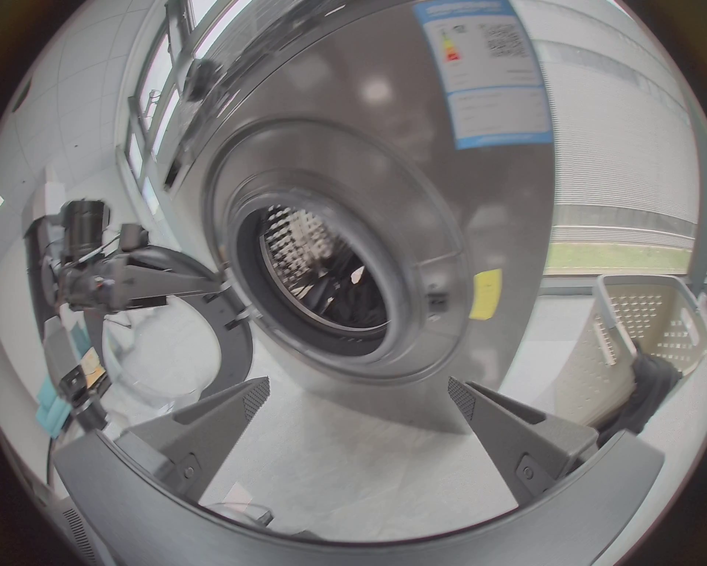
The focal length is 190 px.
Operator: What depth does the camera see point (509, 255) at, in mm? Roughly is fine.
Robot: 123 mm or so.
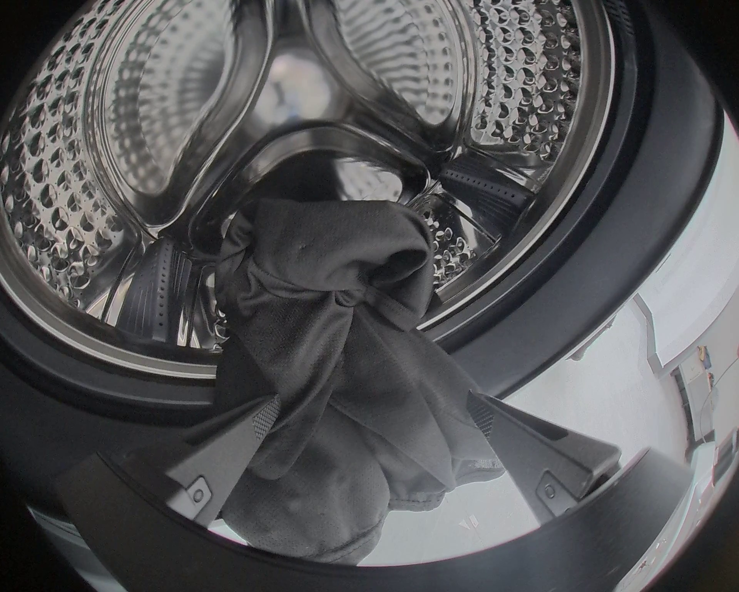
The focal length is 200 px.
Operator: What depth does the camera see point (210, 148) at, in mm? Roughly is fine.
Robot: 140 mm or so.
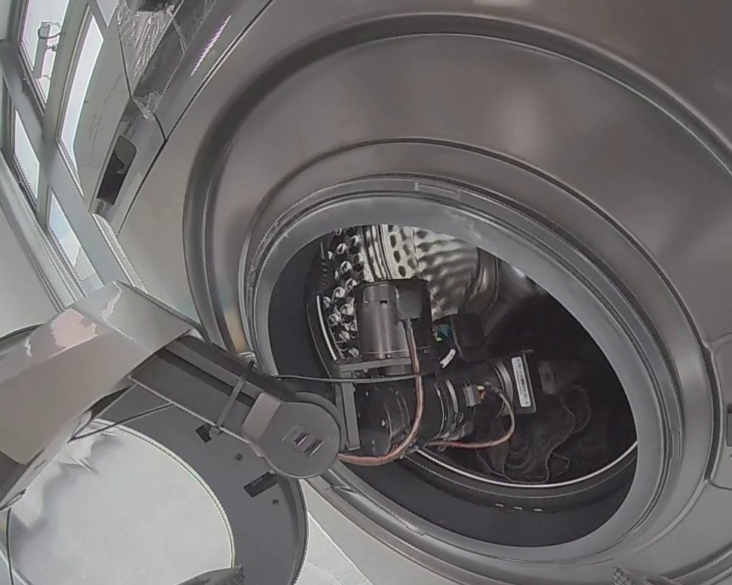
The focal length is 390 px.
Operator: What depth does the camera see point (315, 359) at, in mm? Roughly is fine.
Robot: 381 mm or so.
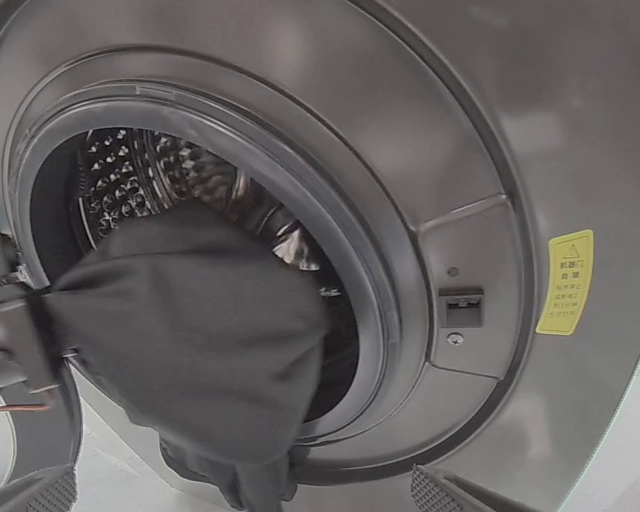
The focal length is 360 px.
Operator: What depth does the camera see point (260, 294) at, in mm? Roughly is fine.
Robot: 175 mm or so.
